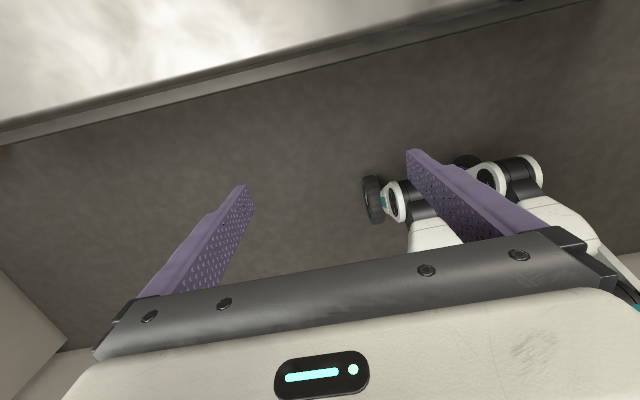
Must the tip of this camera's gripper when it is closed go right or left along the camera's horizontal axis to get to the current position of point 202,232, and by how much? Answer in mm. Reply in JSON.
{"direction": "left", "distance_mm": 72}

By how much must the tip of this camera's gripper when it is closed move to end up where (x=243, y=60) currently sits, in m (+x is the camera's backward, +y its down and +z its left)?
(-0.028, -0.114, 0.076)

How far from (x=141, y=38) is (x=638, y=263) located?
2.116 metres

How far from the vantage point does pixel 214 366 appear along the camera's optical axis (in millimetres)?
57

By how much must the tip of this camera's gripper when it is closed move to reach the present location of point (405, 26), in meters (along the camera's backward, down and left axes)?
(-0.028, -0.145, -0.074)

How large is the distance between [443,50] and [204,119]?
94.6cm

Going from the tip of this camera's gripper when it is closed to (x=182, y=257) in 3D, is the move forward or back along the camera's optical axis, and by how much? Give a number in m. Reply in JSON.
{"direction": "back", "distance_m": 0.083}

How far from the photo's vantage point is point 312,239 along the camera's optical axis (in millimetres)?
1276

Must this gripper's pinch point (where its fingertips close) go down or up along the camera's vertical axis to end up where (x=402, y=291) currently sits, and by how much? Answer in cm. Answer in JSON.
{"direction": "down", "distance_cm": 3.9}

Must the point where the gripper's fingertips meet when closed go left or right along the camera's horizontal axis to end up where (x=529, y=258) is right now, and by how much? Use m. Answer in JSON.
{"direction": "right", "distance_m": 0.048}

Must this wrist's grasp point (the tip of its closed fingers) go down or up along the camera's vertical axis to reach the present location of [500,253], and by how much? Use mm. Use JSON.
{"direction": "down", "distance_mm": 30}

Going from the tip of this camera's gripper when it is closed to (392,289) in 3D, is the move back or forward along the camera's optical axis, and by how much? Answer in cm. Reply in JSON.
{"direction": "back", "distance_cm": 14.1}

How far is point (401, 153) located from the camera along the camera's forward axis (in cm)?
109.4

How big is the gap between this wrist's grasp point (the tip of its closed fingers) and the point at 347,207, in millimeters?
1003

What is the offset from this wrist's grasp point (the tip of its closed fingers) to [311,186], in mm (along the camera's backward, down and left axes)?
(-945, -46, 44)

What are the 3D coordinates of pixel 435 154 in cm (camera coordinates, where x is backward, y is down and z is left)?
(-109.9, -19.6, -49.9)

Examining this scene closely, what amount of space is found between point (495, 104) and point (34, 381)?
2.765m

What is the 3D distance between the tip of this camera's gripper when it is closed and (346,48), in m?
0.170

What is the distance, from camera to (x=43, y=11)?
8.51 inches

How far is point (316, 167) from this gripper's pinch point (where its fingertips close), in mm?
916
